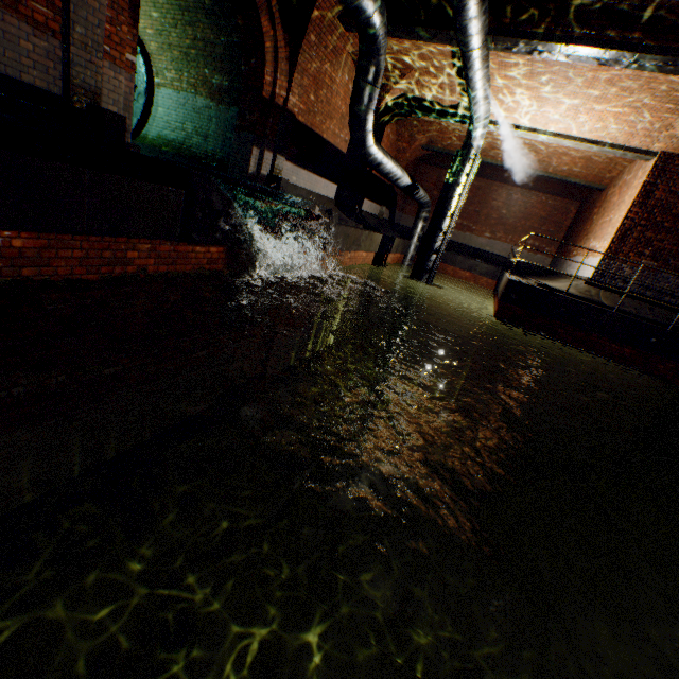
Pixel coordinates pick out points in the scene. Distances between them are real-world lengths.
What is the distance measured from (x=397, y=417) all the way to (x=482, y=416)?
2.75 metres

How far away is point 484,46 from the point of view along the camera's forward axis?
705 centimetres

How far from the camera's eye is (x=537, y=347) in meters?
9.90

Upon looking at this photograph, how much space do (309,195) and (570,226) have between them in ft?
49.7

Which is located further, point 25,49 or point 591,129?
point 591,129

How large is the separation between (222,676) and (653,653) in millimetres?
6877

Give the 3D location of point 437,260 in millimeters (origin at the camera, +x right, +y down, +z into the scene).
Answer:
(3609, -2907, 12484)

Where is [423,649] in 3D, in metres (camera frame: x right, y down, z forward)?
(1.26, 4.65, 5.09)

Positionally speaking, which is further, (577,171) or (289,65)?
(577,171)

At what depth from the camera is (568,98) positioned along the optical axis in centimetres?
900

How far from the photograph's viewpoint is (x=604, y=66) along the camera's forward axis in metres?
6.54

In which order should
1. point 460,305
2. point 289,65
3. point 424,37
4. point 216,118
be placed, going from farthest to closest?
point 460,305
point 216,118
point 289,65
point 424,37

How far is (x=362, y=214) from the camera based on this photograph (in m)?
16.2

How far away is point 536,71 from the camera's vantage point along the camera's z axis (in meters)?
8.27

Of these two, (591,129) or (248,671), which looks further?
(591,129)

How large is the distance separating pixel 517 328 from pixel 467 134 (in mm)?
6864

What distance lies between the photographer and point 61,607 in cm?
408

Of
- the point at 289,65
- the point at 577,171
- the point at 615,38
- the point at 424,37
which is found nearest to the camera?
the point at 615,38

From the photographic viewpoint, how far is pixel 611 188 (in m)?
13.1

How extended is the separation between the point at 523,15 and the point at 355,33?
3831 mm

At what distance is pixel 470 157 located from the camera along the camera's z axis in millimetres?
11516

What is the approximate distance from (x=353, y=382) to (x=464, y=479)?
4.65 metres

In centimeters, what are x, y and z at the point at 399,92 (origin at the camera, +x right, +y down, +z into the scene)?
(203, -834, 1148)
